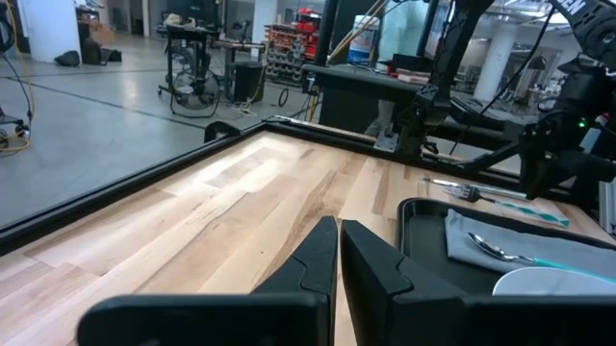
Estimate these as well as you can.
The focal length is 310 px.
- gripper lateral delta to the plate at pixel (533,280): Right by 23.0 centimetres
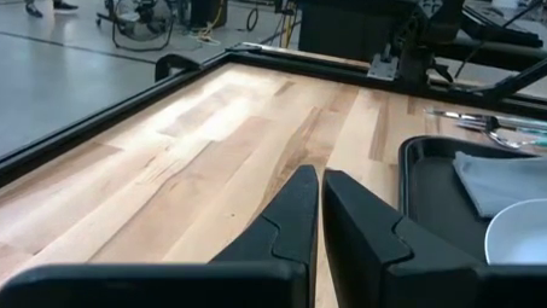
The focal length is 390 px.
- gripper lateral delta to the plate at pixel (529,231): Right by 21.1 centimetres
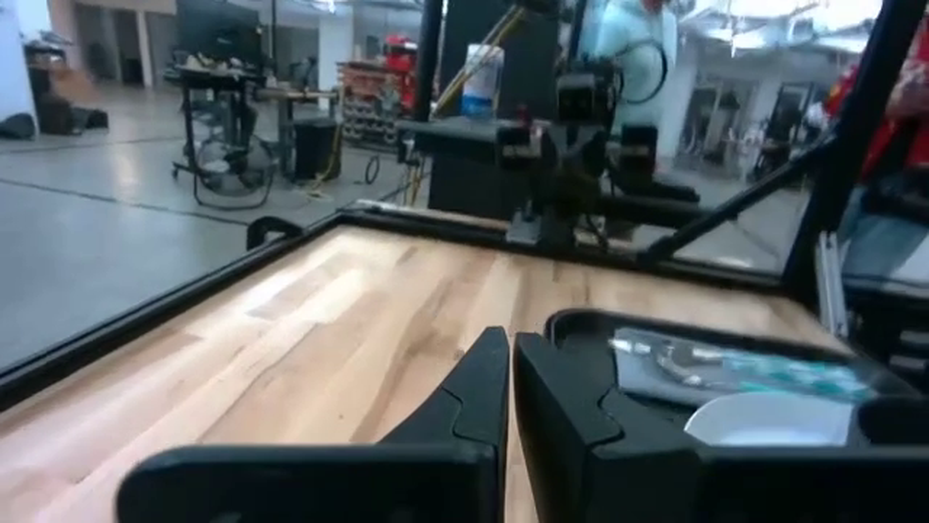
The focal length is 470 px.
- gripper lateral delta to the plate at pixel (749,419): Right by 20.3 centimetres
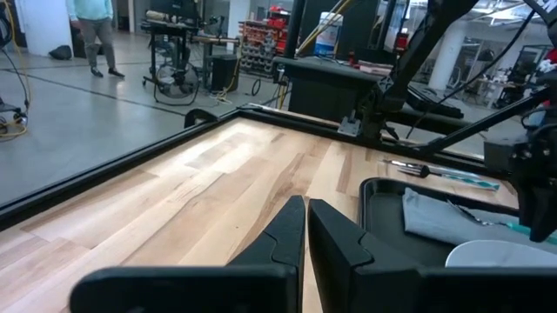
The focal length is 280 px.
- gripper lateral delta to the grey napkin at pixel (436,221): Right by 23.1 centimetres
